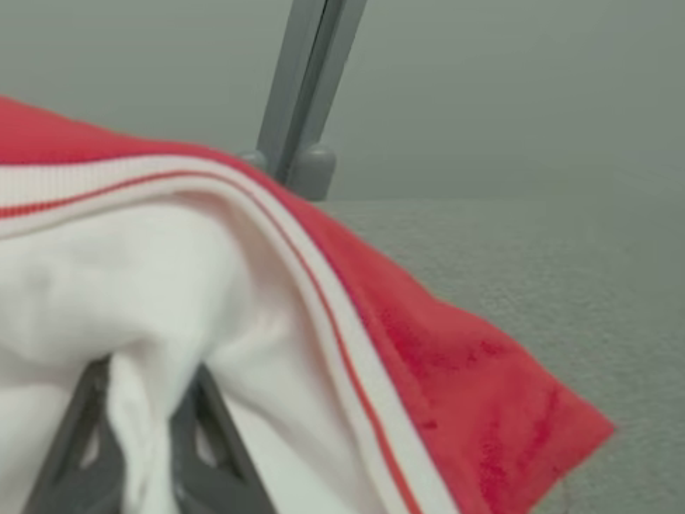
quick q: the spot at <522, 110> under 0.4 metres from the cam?
Answer:
no
From the viewpoint of this shot, is the spot at <162, 83> under 0.3 metres away?
Answer:
no
Calculate the distance from the spot at <162, 83> to the spot at <173, 75>.
Answer:
In the real scene, the spot at <162, 83> and the spot at <173, 75> are separated by 0.011 metres, point to point.
the depth at the spot at <520, 128>?
Answer:
The distance from the camera to the spot at <520, 128> is 0.788 metres.
What depth would a depth sensor at the camera report for the spot at <666, 273>?
Answer:
The spot at <666, 273> is at a depth of 0.396 metres.
Work out how far the spot at <173, 75> is from the camera's viewpoint.
Answer:
The spot at <173, 75> has a depth from the camera of 0.560 metres.
Is it more than 1.2 metres from the camera to the spot at <346, 75>?
Answer:
no
